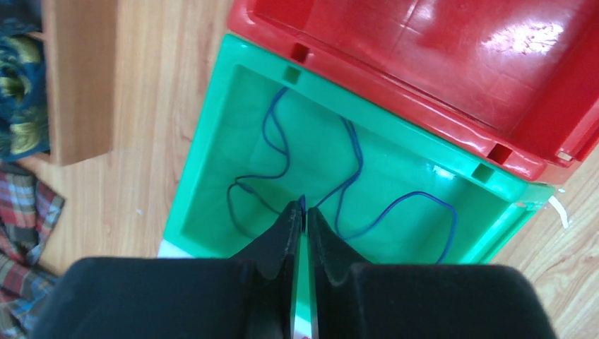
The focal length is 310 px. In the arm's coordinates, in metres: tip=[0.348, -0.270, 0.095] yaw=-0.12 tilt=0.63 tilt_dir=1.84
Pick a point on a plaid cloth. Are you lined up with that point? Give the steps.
Plaid cloth: at (32, 204)
Going straight down, the gripper lands at: (333, 169)
Gap right in the picture ≈ -0.298 m
Gap up in the picture ≈ -0.061 m
Picture right, in the arm's axes = (cos(yaw), sin(yaw)) = (cos(-0.12), sin(-0.12)) = (0.993, -0.120)
Picture up, in the arm's axes = (-sin(yaw), cos(yaw)) = (0.120, 0.993)
Move = gap right × picture right + gap up × picture up = -0.298 × (0.993, -0.120) + (-0.061) × (0.120, 0.993) = (-0.303, -0.025) m
New position = tip + move = (0.348, -0.270) + (-0.303, -0.025) = (0.045, -0.295) m
Distance to move = √((-0.303)² + (-0.025)²) = 0.304 m
Lined up (within 0.02 m)? 0.304 ≥ 0.02, so no
